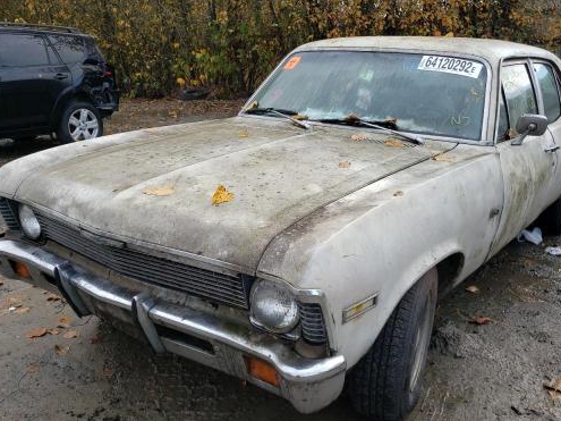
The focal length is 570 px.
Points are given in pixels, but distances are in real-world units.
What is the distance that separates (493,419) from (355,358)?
1.05m

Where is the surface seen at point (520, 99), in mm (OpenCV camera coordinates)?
(1585, -730, 3805)

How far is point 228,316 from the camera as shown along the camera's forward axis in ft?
7.30

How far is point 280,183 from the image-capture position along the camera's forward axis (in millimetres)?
2588

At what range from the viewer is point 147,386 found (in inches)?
116

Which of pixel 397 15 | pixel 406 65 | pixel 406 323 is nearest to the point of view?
pixel 406 323

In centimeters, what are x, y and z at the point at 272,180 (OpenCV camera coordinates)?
(-4, -13, 262)

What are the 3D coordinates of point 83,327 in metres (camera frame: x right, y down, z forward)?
(-1.25, 0.74, 3.58)

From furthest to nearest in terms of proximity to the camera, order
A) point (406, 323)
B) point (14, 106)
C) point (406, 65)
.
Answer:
point (14, 106) → point (406, 65) → point (406, 323)

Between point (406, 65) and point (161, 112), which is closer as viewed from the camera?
point (406, 65)

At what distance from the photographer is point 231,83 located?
14011mm

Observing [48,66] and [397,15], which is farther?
[397,15]

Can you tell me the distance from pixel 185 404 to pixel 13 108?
21.4 ft

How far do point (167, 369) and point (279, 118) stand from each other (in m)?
1.77

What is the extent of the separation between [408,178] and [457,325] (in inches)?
55.4

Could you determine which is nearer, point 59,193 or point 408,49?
point 59,193

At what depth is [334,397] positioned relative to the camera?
6.94ft

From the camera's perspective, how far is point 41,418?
2730 millimetres

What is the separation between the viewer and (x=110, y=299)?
8.02 feet

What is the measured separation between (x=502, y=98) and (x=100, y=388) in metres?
2.85

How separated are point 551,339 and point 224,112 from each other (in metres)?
9.86

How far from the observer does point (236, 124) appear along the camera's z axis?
3887mm

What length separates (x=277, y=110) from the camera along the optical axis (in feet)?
12.9
